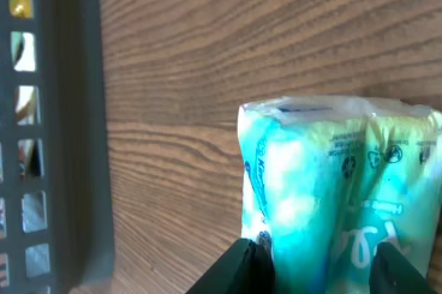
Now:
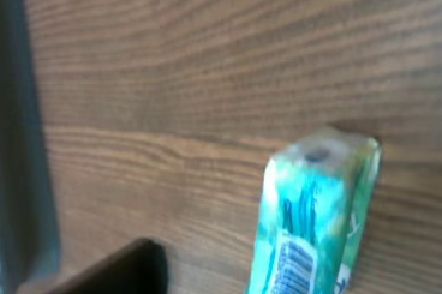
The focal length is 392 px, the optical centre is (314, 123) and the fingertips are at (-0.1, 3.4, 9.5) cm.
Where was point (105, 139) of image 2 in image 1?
[155, 136]
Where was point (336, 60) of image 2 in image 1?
[413, 10]
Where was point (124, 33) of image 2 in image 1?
[176, 14]
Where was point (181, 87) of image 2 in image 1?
[227, 69]
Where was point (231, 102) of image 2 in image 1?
[278, 82]
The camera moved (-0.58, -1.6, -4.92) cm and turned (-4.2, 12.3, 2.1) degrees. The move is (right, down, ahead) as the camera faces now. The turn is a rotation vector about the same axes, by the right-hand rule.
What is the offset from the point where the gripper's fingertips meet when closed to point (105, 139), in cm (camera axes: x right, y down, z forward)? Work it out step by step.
Match in image 1: (155, 136)
Lens distortion: small
Without the rotation = (155, 136) rotated by (4.2, -12.3, -2.1) degrees = (46, 115)
Shift in x = 46 − 105 = -59 px
Pixels from centre = 46 − 314 = -268 px
Depth = (focal length × move right − pixels from centre × move ahead) ÷ shift = (392 × (-0.58) − (-268) × (-4.92)) ÷ (-59) = (-227.36 − 1318.56) ÷ (-59) = -1545.92 ÷ (-59) = 26.2 cm
Right of the camera ≈ -14.1 cm
Down from the camera ≈ 1.1 cm
Offset = (right, down, depth) − fingertips = (-14.1, 1.1, 26.2) − (-0.1, 3.4, 9.5) = (-14.0, -2.3, 16.7) cm
Would the fingertips close on that exact spot? no
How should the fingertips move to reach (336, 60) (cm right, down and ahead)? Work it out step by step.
Match in image 1: (413, 10)
Lens distortion: small
Without the rotation = (413, 10) rotated by (4.2, -12.3, -2.1) degrees = (323, -20)
Shift in y = -20 − 60 = -80 px
Pixels from centre = -20 − 123 = -143 px
Depth = (focal length × move down − pixels from centre × move ahead) ÷ shift = (392 × (-1.6) − (-143) × (-4.92)) ÷ (-80) = (-627.2 − 703.56) ÷ (-80) = -1330.76 ÷ (-80) = 16.6 cm
Right of the camera = (x − centre x) × depth ÷ focal length = (336 − 314) × 16.6 ÷ 392 = 0.9 cm
Down from the camera = (y − centre y) × depth ÷ focal length = (60 − 123) × 16.6 ÷ 392 = -2.7 cm
Offset = (right, down, depth) − fingertips = (0.9, -2.7, 16.6) − (-0.1, 3.4, 9.5) = (1.0, -6.1, 7.1) cm
Would the fingertips close on that exact spot? no
